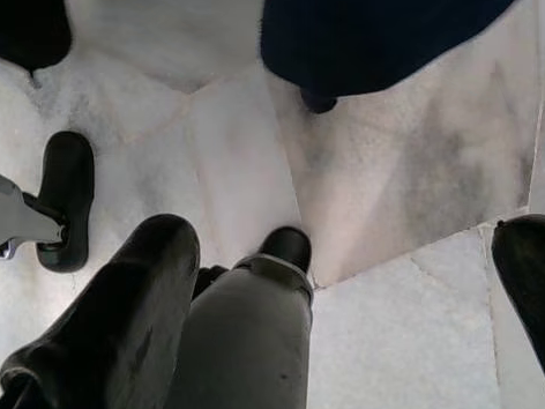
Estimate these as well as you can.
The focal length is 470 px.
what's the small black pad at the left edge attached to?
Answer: it's attached to a grey metal-looking piece that comes in from the left edge.
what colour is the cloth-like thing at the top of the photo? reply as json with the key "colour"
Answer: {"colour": "dark blue"}
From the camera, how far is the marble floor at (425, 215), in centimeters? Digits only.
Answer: 61.1
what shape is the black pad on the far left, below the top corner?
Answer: a long oval with rounded ends
